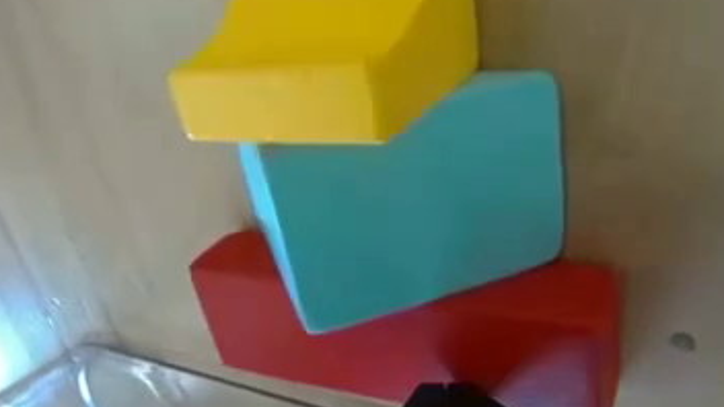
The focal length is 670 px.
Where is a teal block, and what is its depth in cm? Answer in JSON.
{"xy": [404, 220], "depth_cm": 9.5}
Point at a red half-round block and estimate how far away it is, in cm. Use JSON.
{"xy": [519, 336], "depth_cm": 9.9}
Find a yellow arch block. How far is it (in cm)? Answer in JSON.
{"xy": [340, 48], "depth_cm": 7.3}
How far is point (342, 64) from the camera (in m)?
0.071
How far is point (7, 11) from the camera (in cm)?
13.3
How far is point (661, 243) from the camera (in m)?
0.097
